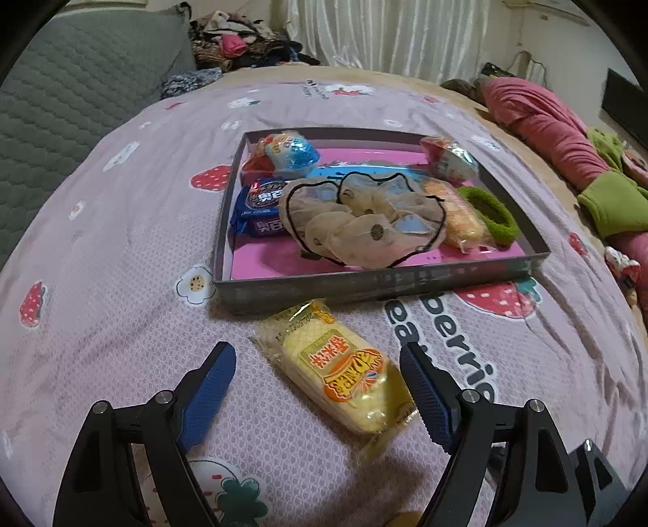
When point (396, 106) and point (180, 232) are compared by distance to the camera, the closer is point (180, 232).
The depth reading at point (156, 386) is 0.116m.
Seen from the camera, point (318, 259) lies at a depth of 0.186m.
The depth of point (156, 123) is 0.371m.
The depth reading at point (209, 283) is 0.168m.
